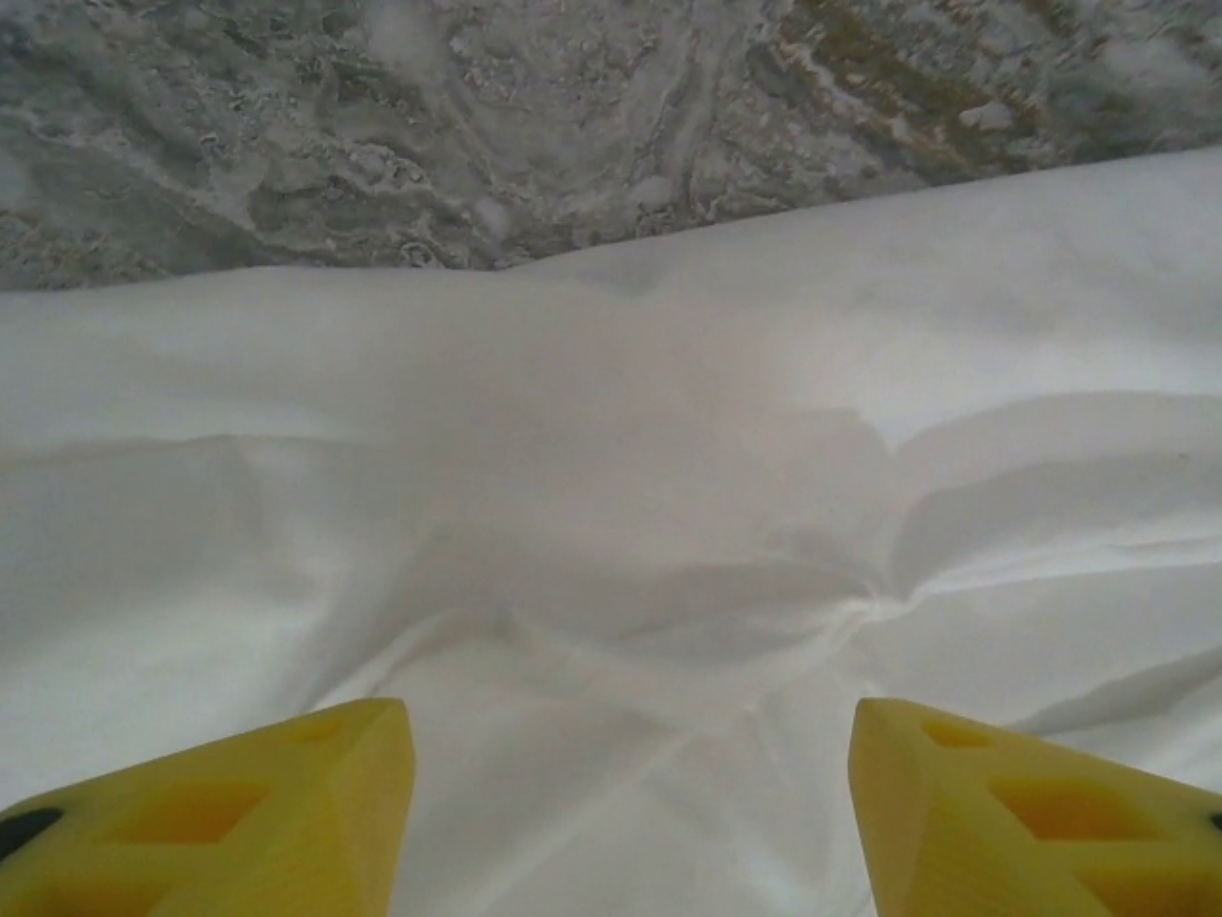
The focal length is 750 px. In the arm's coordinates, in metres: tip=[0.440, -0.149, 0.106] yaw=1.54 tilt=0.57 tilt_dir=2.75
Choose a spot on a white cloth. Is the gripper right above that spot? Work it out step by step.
White cloth: at (638, 505)
Where the gripper would land: (551, 640)
Gap right in the image ≈ 0.020 m
Gap up in the image ≈ 0.031 m
Image right, in the arm's axes = (cos(yaw), sin(yaw)) = (cos(1.54), sin(1.54)) = (0.031, 1.000)
Image up, in the arm's axes = (-sin(yaw), cos(yaw)) = (-1.000, 0.031)
Move = gap right · image right + gap up · image up = 0.020 · (0.031, 1.000) + 0.031 · (-1.000, 0.031) = (-0.030, 0.021) m
Target = tip + move = (0.440, -0.149) + (-0.030, 0.021) = (0.410, -0.128) m
Length of the move = √((-0.030)² + 0.021²) = 0.037 m
Lined up (within 0.02 m)? 0.037 ≥ 0.02, so no
